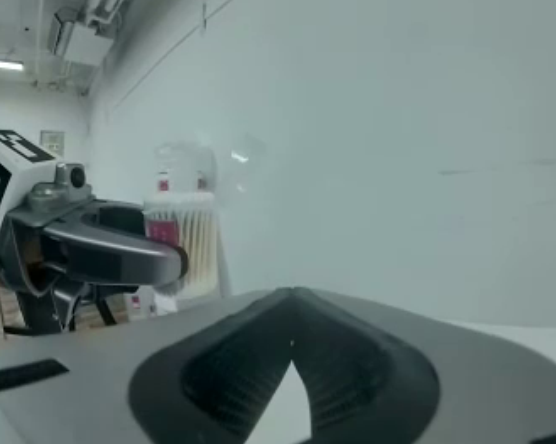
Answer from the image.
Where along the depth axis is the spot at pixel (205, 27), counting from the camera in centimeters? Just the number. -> 127.4
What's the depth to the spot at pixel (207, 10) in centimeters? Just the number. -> 124.5
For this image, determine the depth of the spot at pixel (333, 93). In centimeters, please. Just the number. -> 80.8
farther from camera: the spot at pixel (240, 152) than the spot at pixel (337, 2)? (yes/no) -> yes
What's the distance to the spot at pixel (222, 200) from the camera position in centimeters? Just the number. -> 135.2
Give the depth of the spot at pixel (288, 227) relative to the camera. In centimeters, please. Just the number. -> 105.8
